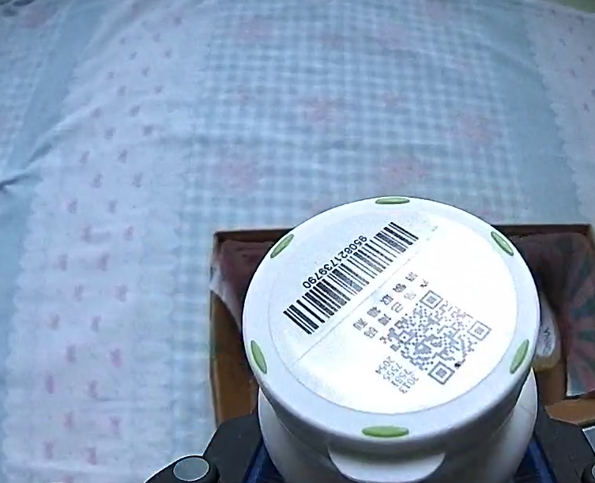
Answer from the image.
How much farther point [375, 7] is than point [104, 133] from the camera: 8.6 cm.
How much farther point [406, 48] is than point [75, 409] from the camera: 17.5 cm.
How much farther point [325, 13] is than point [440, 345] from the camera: 48.8 cm.
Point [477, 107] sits 49.7 cm from the camera.
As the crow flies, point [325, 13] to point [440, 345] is 57.2 cm.
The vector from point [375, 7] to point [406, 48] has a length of 8.4 cm.
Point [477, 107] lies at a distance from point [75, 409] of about 49.8 cm.
